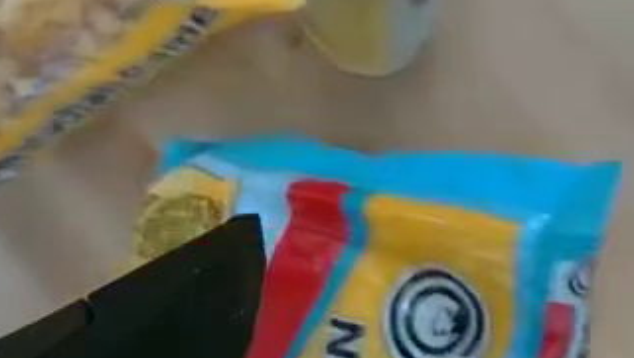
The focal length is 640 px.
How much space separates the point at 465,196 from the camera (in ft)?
0.398

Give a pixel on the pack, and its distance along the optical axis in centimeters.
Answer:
(473, 240), 11.9 centimeters

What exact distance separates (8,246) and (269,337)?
14.6cm

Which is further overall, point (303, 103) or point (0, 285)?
point (0, 285)

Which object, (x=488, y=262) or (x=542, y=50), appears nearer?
(x=488, y=262)

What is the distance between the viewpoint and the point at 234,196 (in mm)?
154

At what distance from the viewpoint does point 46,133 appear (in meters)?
0.189

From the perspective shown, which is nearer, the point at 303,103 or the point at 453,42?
the point at 453,42

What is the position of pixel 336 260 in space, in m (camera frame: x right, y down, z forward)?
(0.005, 0.017, 0.138)

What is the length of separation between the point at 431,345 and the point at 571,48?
7.1cm

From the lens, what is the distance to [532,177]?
11.5 centimetres

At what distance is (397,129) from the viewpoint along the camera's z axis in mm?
162

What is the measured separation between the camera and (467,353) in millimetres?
125

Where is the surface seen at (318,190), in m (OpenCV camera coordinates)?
(0.001, 0.002, 0.141)

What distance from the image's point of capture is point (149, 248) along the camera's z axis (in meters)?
0.163

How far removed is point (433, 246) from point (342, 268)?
0.071 feet

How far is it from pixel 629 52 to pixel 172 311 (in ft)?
0.347

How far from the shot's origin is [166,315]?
0.080 m
